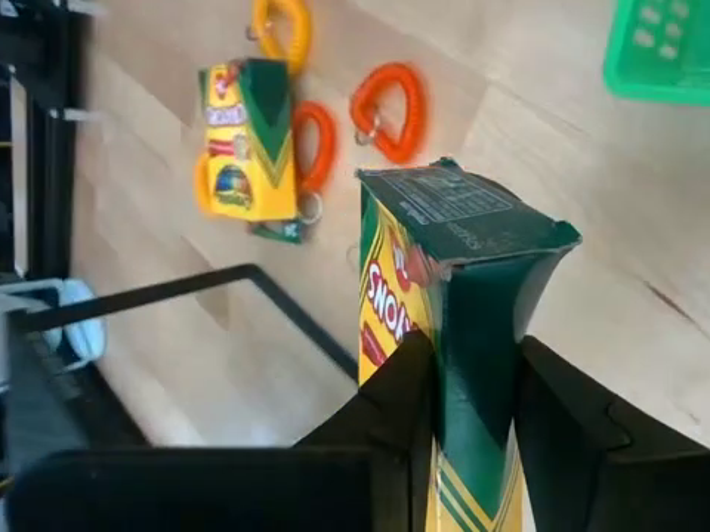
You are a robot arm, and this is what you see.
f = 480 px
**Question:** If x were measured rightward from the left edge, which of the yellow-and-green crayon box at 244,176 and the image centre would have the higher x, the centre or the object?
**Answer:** the centre

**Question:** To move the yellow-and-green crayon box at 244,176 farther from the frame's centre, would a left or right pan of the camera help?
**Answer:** right

